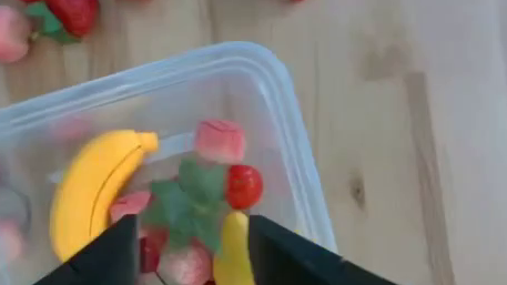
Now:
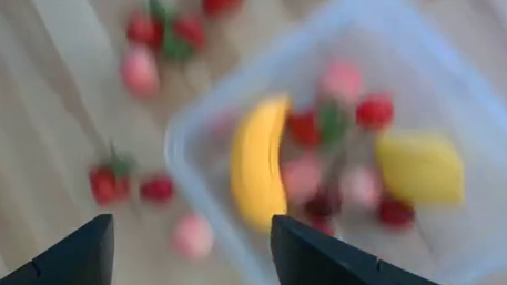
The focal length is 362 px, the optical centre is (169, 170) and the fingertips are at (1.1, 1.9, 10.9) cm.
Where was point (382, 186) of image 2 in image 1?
[212, 272]
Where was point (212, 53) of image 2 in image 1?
[104, 40]
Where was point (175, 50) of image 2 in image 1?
[48, 26]
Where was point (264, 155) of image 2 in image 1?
[96, 186]
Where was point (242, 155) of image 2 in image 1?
[74, 176]
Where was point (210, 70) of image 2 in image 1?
[90, 60]
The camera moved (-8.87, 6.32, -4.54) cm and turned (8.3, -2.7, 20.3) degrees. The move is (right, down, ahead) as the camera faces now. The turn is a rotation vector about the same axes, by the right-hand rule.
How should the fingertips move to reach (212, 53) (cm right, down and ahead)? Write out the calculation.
Match in image 1: (104, 40)
Lens distortion: small
Without the rotation = (104, 40) rotated by (-8.3, 2.7, -20.3) degrees = (93, 122)
Shift in x = 93 − 212 = -119 px
Pixels from centre = 93 − 169 = -76 px
Depth = (focal length × move right − pixels from centre × move ahead) / shift = (362 × (-8.87) − (-76) × (-4.54)) / (-119) = (-3210.94 − 345.04) / (-119) = -3555.98 / (-119) = 29.9 cm
Right of the camera = (x − centre x) × depth / focal length = (212 − 169) × 29.9 / 362 = 3.6 cm
Down from the camera = (y − centre y) × depth / focal length = (53 − 170) × 29.9 / 362 = -9.7 cm
Offset = (right, down, depth) − fingertips = (3.6, -9.7, 29.9) − (1.1, 1.9, 10.9) = (2.5, -11.6, 19.0) cm
If I closed now, would that point be between the fingertips? no
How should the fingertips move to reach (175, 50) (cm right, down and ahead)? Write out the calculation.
Match in image 1: (48, 26)
Lens distortion: small
Without the rotation = (48, 26) rotated by (-8.3, 2.7, -20.3) degrees = (39, 129)
Shift in x = 39 − 175 = -136 px
Pixels from centre = 39 − 169 = -130 px
Depth = (focal length × move right − pixels from centre × move ahead) / shift = (362 × (-8.87) − (-130) × (-4.54)) / (-136) = (-3210.94 − 590.2) / (-136) = -3801.14 / (-136) = 27.9 cm
Right of the camera = (x − centre x) × depth / focal length = (175 − 169) × 27.9 / 362 = 0.5 cm
Down from the camera = (y − centre y) × depth / focal length = (50 − 170) × 27.9 / 362 = -9.2 cm
Offset = (right, down, depth) − fingertips = (0.5, -9.2, 27.9) − (1.1, 1.9, 10.9) = (-0.6, -11.1, 17.0) cm
If I closed now, would that point be between the fingertips? no
